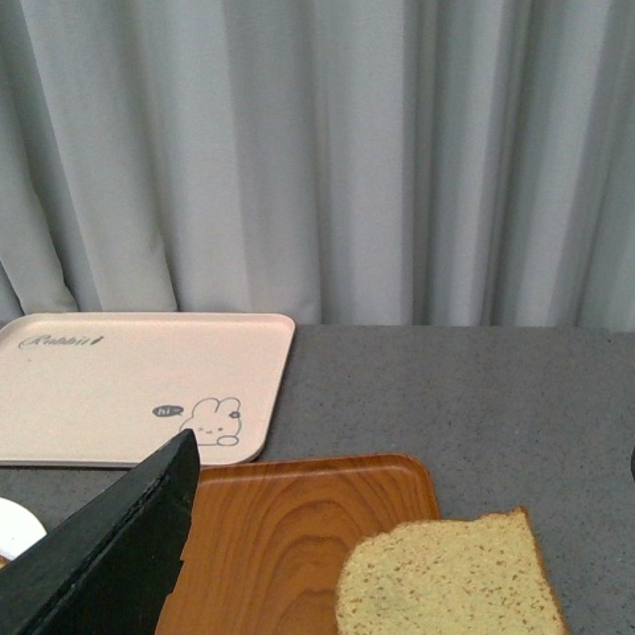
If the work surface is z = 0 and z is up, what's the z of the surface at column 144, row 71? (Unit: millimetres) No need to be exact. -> about 313 millimetres
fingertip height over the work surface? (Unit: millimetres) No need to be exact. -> about 286 millimetres
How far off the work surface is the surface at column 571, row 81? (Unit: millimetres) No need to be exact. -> about 298 millimetres
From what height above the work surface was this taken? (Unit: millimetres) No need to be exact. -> about 355 millimetres
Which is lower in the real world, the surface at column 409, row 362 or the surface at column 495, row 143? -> the surface at column 409, row 362
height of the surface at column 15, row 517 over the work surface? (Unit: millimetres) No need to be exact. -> about 29 millimetres
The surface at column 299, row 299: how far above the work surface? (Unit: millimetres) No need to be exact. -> about 38 millimetres
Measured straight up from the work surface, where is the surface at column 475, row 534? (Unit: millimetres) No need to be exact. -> about 34 millimetres
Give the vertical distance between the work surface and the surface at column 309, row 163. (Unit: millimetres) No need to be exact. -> about 212 millimetres
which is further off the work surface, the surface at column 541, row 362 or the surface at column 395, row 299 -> the surface at column 395, row 299
